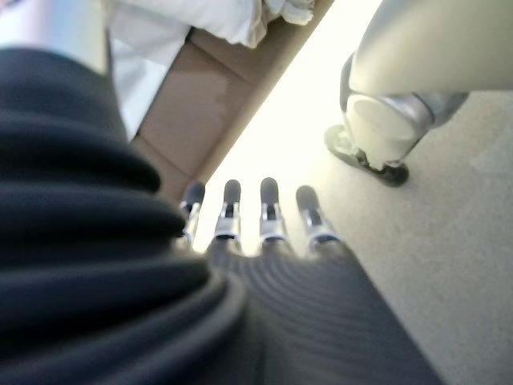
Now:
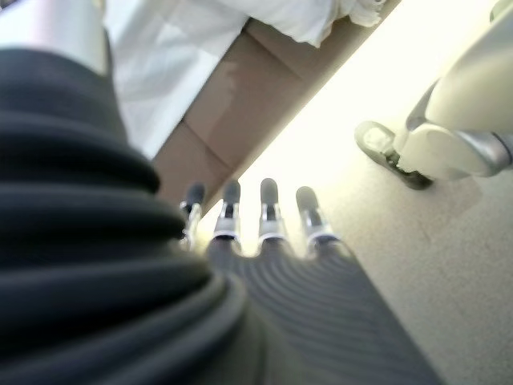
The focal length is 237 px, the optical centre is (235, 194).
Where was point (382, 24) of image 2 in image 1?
[320, 23]
